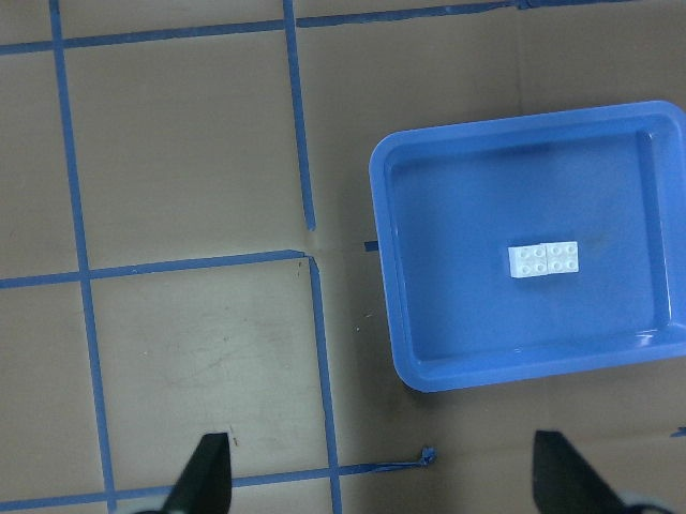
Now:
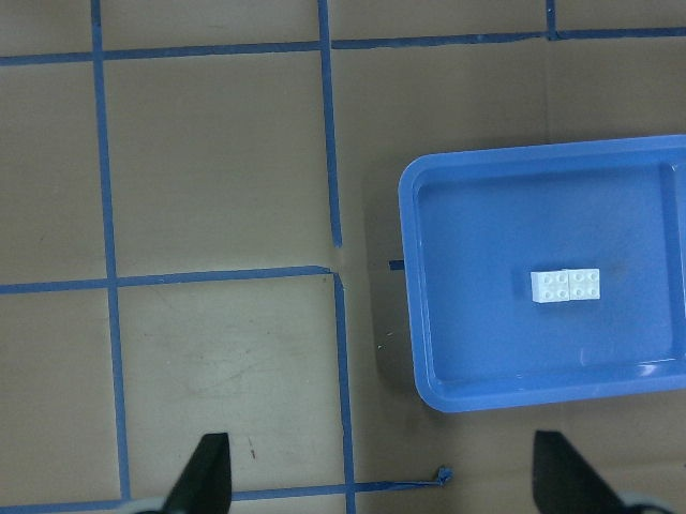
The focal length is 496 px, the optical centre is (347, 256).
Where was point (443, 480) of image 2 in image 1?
[426, 460]
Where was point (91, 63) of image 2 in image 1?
[52, 52]
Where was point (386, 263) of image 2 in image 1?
[361, 245]
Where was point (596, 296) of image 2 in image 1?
[574, 268]
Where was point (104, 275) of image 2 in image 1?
[76, 268]
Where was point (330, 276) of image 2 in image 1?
[305, 260]
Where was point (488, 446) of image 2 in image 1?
[471, 424]
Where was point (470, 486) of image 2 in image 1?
[454, 465]
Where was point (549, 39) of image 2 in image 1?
[519, 7]
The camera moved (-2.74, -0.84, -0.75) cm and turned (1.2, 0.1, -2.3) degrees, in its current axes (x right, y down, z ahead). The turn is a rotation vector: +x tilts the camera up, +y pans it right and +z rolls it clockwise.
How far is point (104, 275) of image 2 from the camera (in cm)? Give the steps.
Same point in image 1: (76, 268)
Lens distortion: small
Without the rotation = (76, 268) rotated by (-1.2, -0.1, 2.3) degrees = (74, 267)
Shift in x = 74 - 104 = -30 px
Pixels from centre = 74 - 347 = -273 px
Depth = (focal length × move right - pixels from centre × move ahead) / shift = (496 × (-2.74) - (-273) × (-0.75)) / (-30) = (-1359.04 - 204.75) / (-30) = -1563.79 / (-30) = 52.1 cm
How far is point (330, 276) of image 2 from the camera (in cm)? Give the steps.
Same point in image 1: (305, 260)
Lens distortion: small
Without the rotation = (305, 260) rotated by (-1.2, -0.1, 2.3) degrees = (304, 269)
Shift in x = 304 - 330 = -26 px
Pixels from centre = 304 - 347 = -43 px
Depth = (focal length × move right - pixels from centre × move ahead) / shift = (496 × (-2.74) - (-43) × (-0.75)) / (-26) = (-1359.04 - 32.25) / (-26) = -1391.29 / (-26) = 53.5 cm
